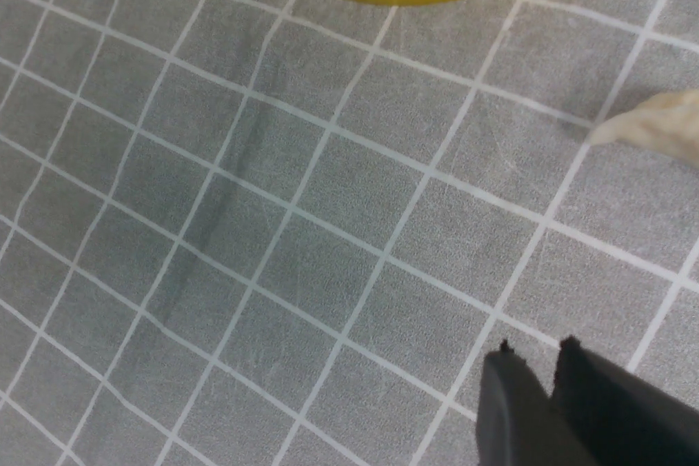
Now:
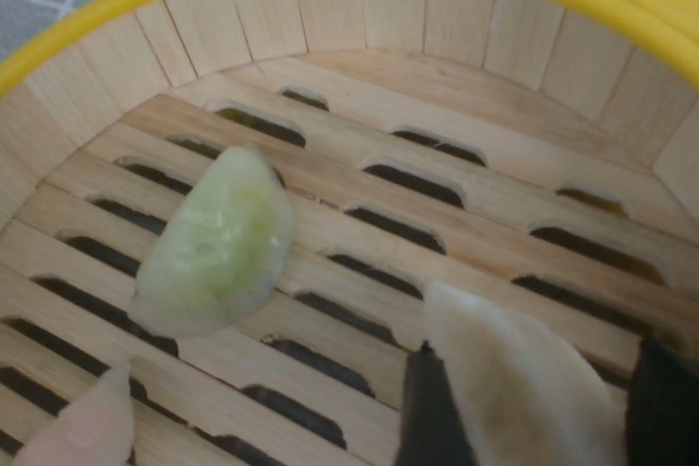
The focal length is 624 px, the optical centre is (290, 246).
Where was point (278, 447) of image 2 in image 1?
out of view
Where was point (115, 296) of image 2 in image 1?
out of view
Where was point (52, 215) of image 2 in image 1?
out of view
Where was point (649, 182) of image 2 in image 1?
out of view
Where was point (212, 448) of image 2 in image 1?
out of view
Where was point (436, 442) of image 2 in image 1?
on the gripper
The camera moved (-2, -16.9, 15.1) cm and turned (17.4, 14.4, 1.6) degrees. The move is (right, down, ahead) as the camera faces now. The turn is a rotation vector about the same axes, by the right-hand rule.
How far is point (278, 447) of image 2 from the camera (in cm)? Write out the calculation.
In image 1: out of view, so can't triangulate
Depth ≈ 15.1 cm
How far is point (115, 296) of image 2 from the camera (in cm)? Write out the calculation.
In image 1: out of view, so can't triangulate
Depth ≈ 17.2 cm
